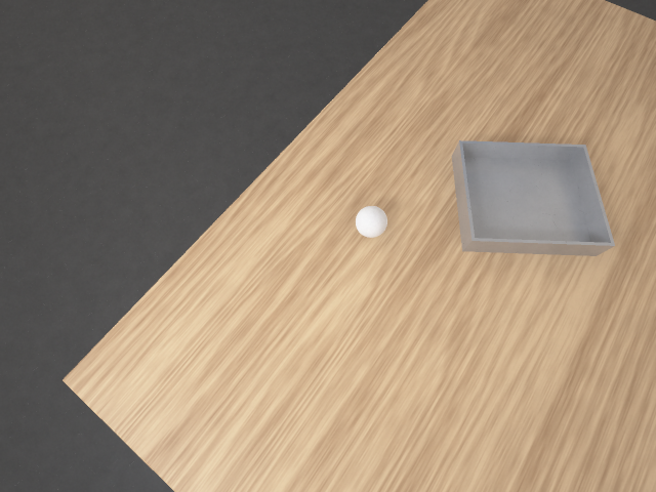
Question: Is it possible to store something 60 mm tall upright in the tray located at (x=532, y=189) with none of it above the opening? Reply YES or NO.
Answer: NO

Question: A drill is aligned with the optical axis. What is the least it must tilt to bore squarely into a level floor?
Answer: 23°

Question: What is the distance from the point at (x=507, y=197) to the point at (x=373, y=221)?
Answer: 212 mm

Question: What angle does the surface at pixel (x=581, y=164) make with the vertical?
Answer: 0°

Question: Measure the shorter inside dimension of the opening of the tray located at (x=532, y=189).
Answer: 150 mm

